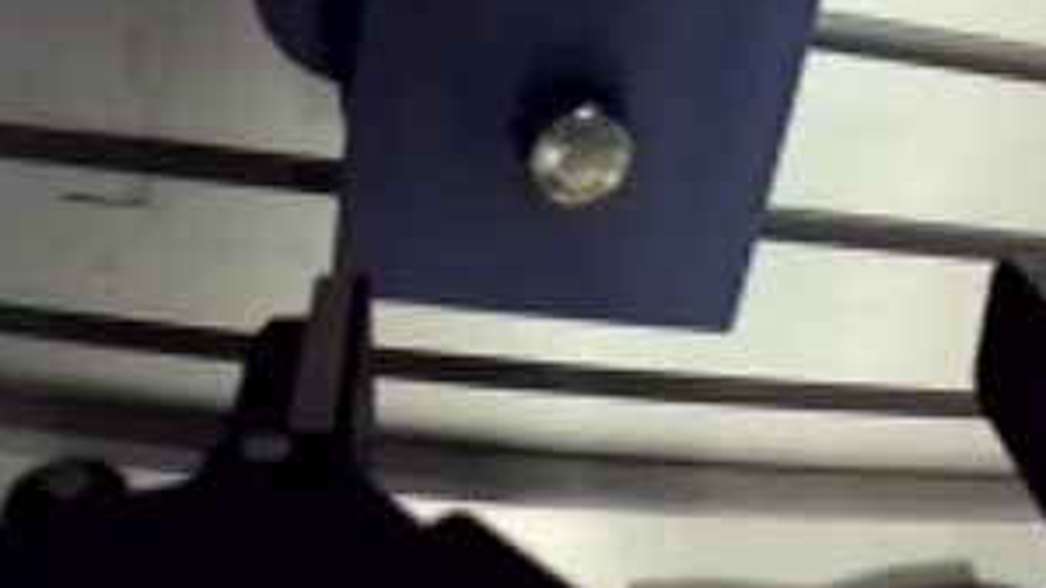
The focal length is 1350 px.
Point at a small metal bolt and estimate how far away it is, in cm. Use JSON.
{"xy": [582, 152], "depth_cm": 21.5}
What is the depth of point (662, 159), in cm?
22.8
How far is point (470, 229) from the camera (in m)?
0.232
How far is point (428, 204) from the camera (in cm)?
22.9
